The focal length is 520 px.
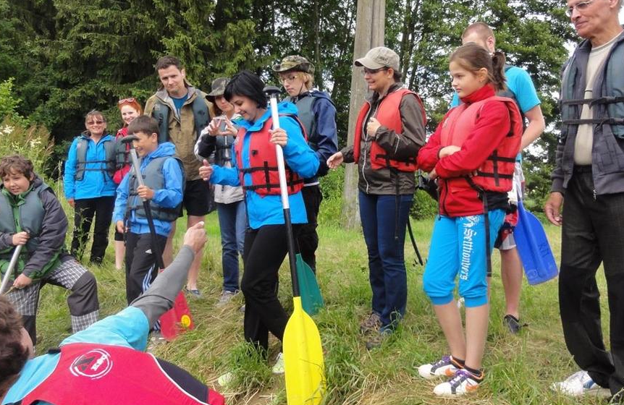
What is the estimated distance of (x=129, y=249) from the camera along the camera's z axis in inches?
178

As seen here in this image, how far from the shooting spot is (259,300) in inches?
133

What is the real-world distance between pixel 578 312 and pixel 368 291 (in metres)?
2.09

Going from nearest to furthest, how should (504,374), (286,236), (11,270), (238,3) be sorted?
(504,374), (286,236), (11,270), (238,3)

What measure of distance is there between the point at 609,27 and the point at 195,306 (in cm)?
403

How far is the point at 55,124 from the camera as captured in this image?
18.1m

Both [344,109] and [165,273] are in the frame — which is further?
[344,109]

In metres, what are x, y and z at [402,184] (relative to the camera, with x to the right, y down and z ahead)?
(0.63, -0.12, 3.59)

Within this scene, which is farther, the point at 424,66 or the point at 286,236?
the point at 424,66

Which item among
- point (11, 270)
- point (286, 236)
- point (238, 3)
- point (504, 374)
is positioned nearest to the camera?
point (504, 374)

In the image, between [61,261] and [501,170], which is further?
[61,261]

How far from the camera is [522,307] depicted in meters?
4.31

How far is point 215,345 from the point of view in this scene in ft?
13.6

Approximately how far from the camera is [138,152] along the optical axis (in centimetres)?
468

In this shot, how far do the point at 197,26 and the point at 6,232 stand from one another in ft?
41.8

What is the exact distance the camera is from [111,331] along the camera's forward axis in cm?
206

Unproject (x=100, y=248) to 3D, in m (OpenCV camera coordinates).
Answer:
(-2.69, 0.58, 6.71)

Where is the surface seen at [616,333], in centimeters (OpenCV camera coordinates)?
(149, 64, 252)

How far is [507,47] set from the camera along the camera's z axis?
57.6 feet

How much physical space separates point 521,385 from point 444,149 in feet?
4.49

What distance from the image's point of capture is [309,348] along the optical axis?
3158 mm

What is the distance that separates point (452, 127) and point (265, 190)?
1.31 m

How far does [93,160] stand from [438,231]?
16.5 ft
